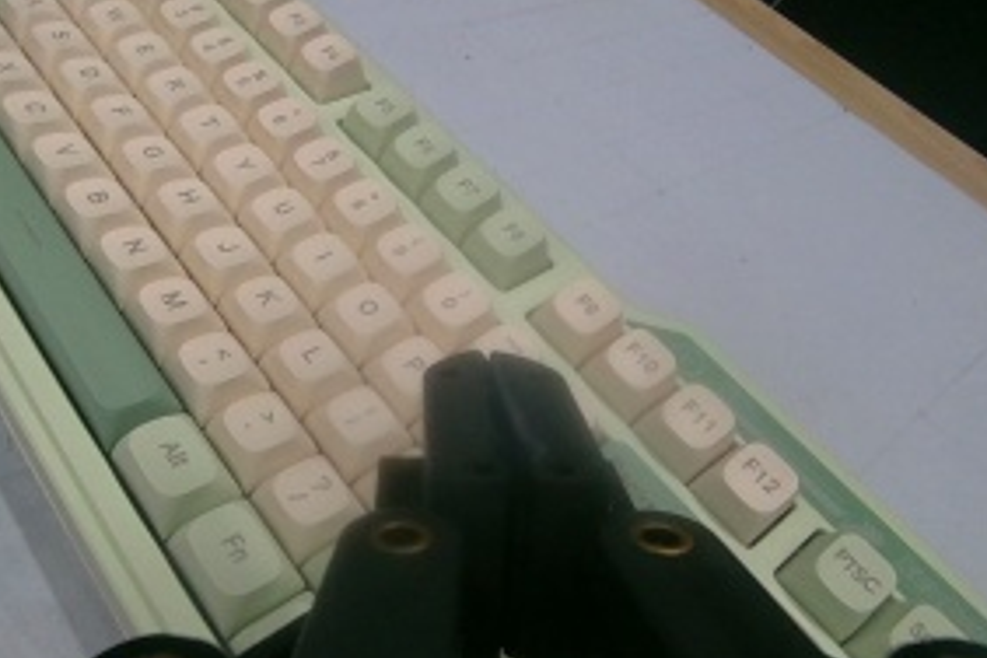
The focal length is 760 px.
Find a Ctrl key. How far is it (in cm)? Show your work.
Location: (243, 579)
Edge pixels: (199, 515), (265, 614)
Apparent size = sqrt((265 - 199)**2 + (614 - 515)**2) = 119 px
Actual size ~ 2.3 cm
Depth = focal length * actual size / apparent size = 760 * 2.3 / 119 = 14.7 cm
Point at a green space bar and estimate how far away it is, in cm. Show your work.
Location: (110, 376)
Edge pixels: (0, 283), (67, 238)
Apparent size = sqrt((67 - 0)**2 + (283 - 238)**2) = 81 px
Actual size ~ 1.8 cm
Depth = focal length * actual size / apparent size = 760 * 1.8 / 81 = 16.9 cm
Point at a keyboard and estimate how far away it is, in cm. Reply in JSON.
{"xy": [218, 239], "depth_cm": 18.5}
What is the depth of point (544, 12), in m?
0.358
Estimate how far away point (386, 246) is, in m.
0.191
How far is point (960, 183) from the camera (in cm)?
38.2
